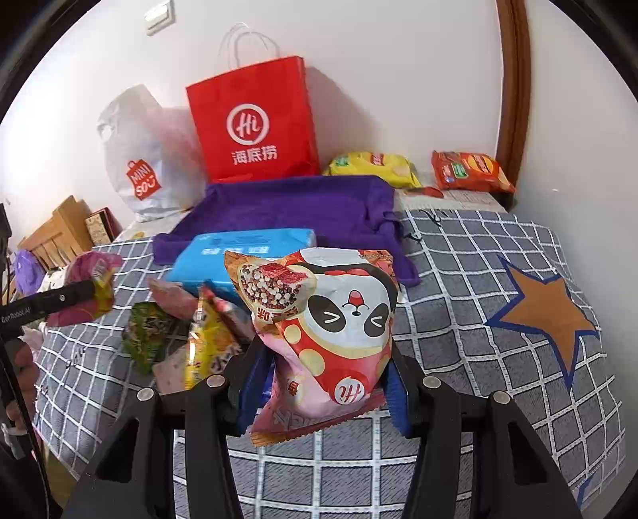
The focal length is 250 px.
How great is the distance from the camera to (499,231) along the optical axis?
12.48 inches

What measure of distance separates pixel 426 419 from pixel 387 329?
3.8 cm

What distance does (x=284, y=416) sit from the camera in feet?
0.302

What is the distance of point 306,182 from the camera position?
0.432m

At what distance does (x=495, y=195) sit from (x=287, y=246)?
51.0 cm

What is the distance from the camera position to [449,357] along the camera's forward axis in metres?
0.187

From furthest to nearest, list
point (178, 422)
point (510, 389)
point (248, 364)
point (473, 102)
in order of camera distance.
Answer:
point (473, 102), point (510, 389), point (248, 364), point (178, 422)

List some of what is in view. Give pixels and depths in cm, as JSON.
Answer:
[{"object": "yellow chip bag", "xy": [375, 168], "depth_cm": 44.4}, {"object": "purple towel", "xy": [295, 208], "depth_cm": 40.7}, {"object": "white plastic bag", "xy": [148, 160], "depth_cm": 37.8}, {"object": "red paper bag", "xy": [255, 128], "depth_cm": 38.7}, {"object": "orange chip bag", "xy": [471, 172], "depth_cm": 42.5}, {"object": "blue tissue pack", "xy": [216, 265], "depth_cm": 22.6}]

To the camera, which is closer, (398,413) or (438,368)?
(398,413)

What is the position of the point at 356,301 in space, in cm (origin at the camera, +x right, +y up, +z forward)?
(1.2, -1.1, 9.0)

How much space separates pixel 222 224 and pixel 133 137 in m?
0.293

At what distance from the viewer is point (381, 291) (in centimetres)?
9.5

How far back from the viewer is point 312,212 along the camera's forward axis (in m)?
0.389

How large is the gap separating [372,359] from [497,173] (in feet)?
1.812

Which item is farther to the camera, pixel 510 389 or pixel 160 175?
pixel 160 175

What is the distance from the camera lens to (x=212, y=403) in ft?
0.209

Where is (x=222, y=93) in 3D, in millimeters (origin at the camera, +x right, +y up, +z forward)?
(-187, 327, 333)

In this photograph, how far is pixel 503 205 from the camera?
489 millimetres
